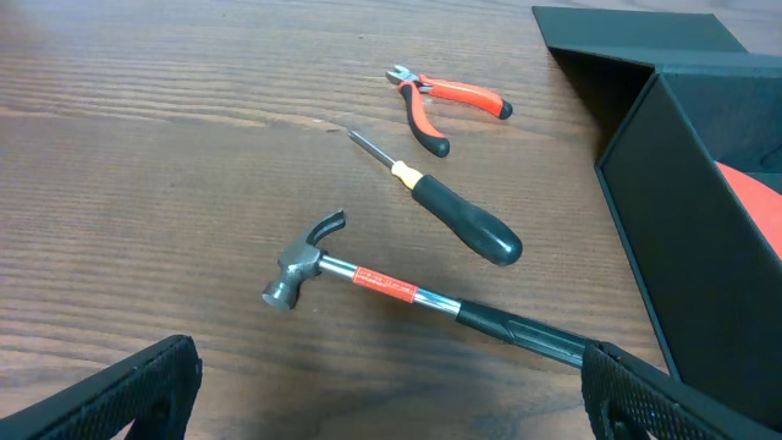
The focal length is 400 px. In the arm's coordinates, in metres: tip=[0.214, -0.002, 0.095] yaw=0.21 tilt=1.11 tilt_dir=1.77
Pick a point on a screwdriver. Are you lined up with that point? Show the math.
Screwdriver: at (477, 226)
Where the gripper would land if lowered straight down: (384, 436)
Offset right in the image: about 0.052 m
Offset up in the image: about 0.108 m
Image right, in the arm's axes = (cos(yaw), sin(yaw)) = (cos(0.21), sin(0.21)) = (0.978, 0.208)
Image up, in the arm's axes = (-sin(yaw), cos(yaw)) = (-0.208, 0.978)
Move = offset right * image right + offset up * image up = 0.052 * (0.978, 0.208) + 0.108 * (-0.208, 0.978) = (0.028, 0.116) m
Goal = tip + move = (0.214, -0.002) + (0.028, 0.116) = (0.242, 0.114) m
Distance to move = sqrt(0.028^2 + 0.116^2) = 0.119 m
Lined up (within 0.02 m)? 0.119 >= 0.02, so no
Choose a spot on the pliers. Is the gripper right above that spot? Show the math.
Pliers: at (417, 84)
Where the gripper would land if lowered straight down: (384, 436)
Offset right in the image: about 0.020 m
Offset up in the image: about 0.253 m
Image right, in the arm's axes = (cos(yaw), sin(yaw)) = (cos(0.21), sin(0.21)) = (0.978, 0.208)
Image up, in the arm's axes = (-sin(yaw), cos(yaw)) = (-0.208, 0.978)
Move = offset right * image right + offset up * image up = 0.020 * (0.978, 0.208) + 0.253 * (-0.208, 0.978) = (-0.033, 0.252) m
Goal = tip + move = (0.214, -0.002) + (-0.033, 0.252) = (0.181, 0.250) m
Distance to move = sqrt((-0.033)^2 + 0.252^2) = 0.254 m
Lined up (within 0.02 m)? 0.254 >= 0.02, so no
